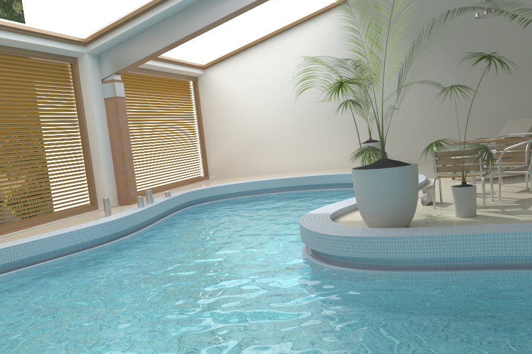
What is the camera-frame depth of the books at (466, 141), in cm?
657.7
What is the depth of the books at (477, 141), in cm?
653.8
